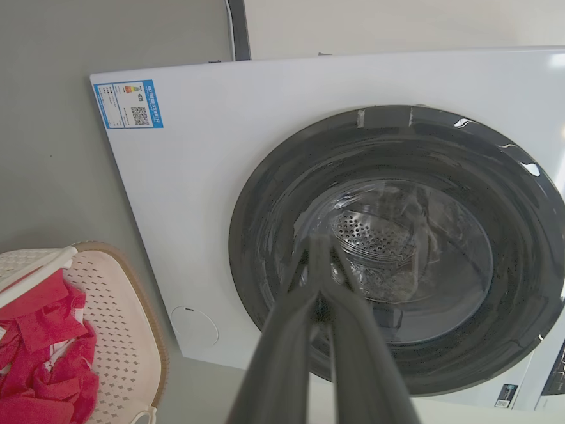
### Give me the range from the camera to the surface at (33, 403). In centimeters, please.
Approx. 38.7cm

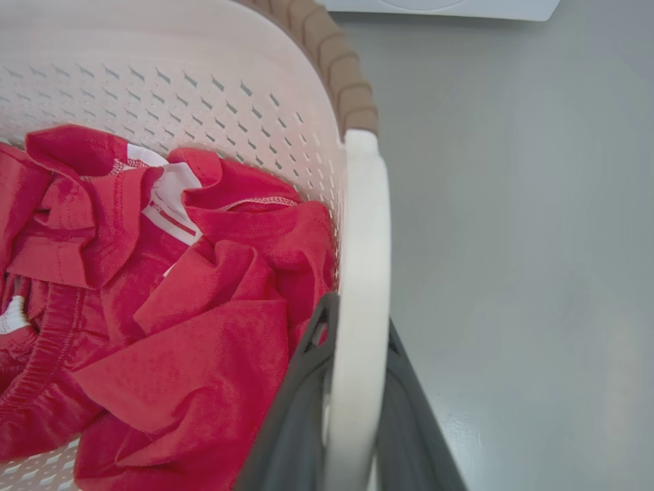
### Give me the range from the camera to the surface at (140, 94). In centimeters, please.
Approx. 16.9cm

